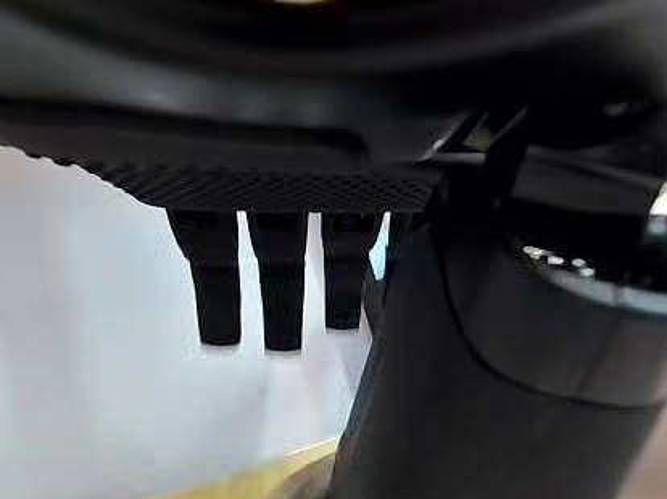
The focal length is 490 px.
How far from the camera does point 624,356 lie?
0.172 ft

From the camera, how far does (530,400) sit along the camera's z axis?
56mm

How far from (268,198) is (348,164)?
0.079 feet

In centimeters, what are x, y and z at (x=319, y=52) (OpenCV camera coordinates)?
(-0.1, -2.0, 5.2)

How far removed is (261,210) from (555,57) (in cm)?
5.3

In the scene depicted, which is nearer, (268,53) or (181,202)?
(268,53)

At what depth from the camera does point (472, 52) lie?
52 millimetres

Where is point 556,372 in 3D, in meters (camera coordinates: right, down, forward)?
(0.025, 0.014, 0.054)

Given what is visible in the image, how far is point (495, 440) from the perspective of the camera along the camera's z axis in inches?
2.34

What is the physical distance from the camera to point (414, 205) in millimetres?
78

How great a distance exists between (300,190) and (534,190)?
0.124ft

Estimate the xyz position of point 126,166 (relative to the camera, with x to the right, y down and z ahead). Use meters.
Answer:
(-0.030, -0.012, 0.072)

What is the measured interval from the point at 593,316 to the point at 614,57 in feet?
0.085

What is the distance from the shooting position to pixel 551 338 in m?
0.053

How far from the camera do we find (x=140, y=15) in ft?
0.166

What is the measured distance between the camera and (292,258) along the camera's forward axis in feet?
0.494

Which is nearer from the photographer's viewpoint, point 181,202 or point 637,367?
point 637,367

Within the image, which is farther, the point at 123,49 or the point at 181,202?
the point at 181,202

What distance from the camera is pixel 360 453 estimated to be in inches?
2.78
